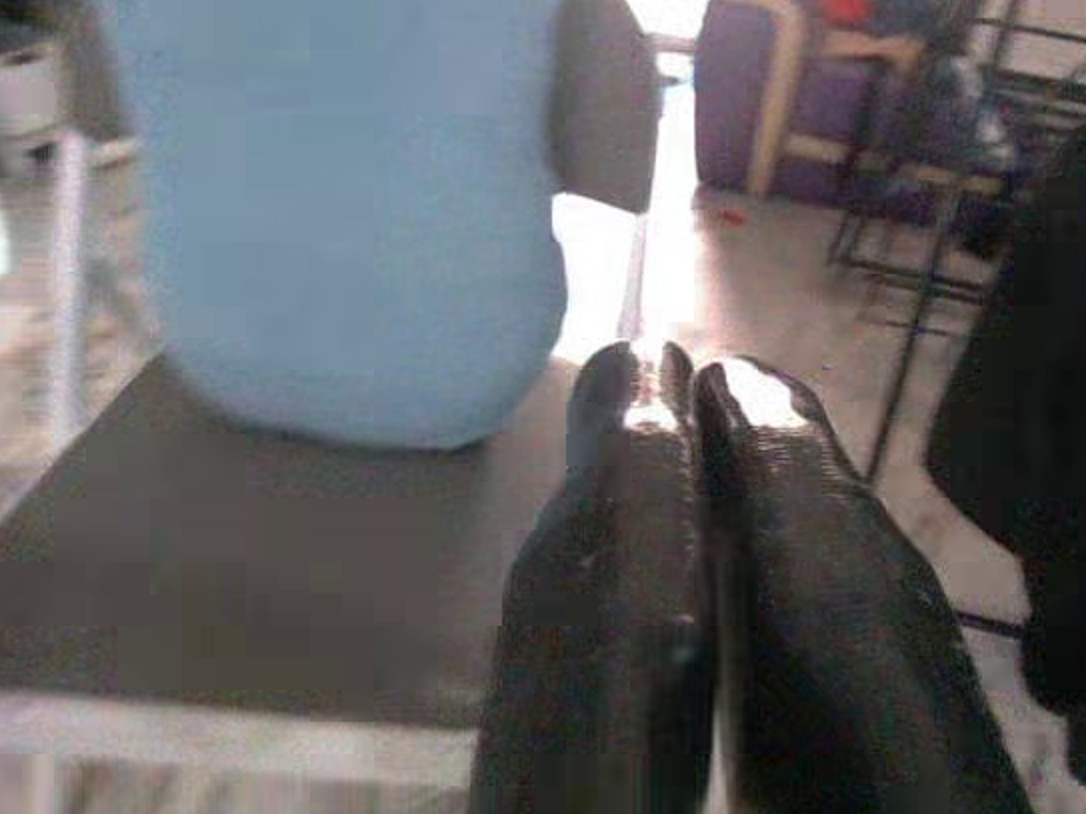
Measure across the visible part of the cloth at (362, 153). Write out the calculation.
True size ≈ 25.3 cm
Edge pixels: (147, 153), (547, 153)
Apparent size = 547 − 147 = 400 px
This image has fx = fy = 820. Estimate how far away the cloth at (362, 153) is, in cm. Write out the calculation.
Depth = focal length × true size / apparent size = 820 × 25.3 / 400 = 51.9 cm
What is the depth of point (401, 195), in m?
0.524
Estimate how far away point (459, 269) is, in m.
0.539
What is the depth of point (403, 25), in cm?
49.8
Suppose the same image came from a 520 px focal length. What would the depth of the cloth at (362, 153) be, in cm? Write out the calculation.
Depth = focal length × true size / apparent size = 520 × 25.3 / 400 = 32.9 cm
